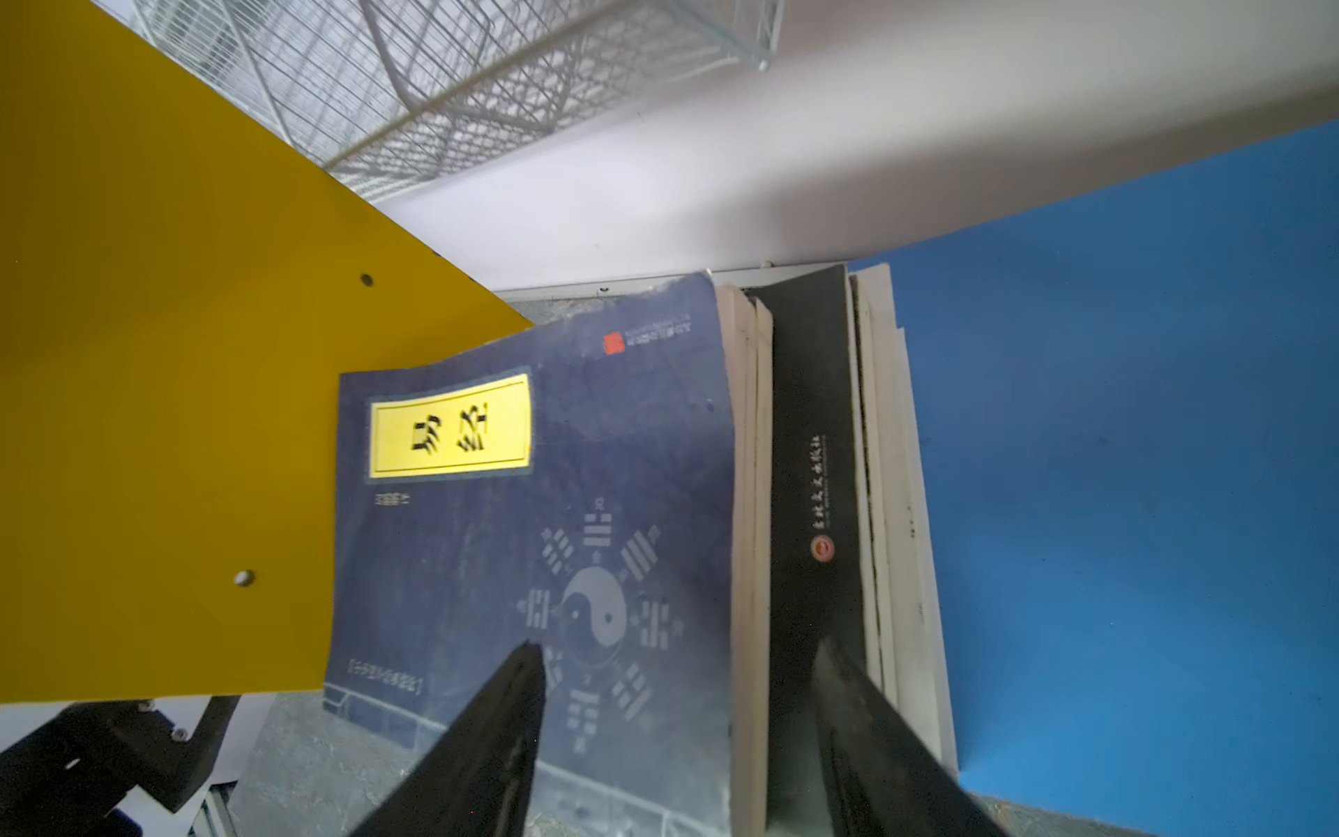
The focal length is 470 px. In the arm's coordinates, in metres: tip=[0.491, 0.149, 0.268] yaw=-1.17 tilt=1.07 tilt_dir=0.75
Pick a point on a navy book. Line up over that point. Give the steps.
Navy book: at (508, 543)
Spot straight below the gripper: (715, 672)
Error right in the image ~ -0.073 m
Error up in the image ~ 0.036 m
Image right, in the arm's axes = (cos(yaw), sin(yaw)) = (cos(-1.17), sin(-1.17)) = (0.390, -0.921)
Image up, in the arm's axes = (-sin(yaw), cos(yaw)) = (0.921, 0.390)
Move = error right * image right + error up * image up = -0.073 * (0.390, -0.921) + 0.036 * (0.921, 0.390) = (0.005, 0.081) m
Target = tip + move = (0.491, 0.149) + (0.005, 0.081) = (0.496, 0.230) m
Distance to move = sqrt(0.005**2 + 0.081**2) = 0.081 m
Lined up before the move (within 0.02 m)? 0.081 >= 0.02, so no
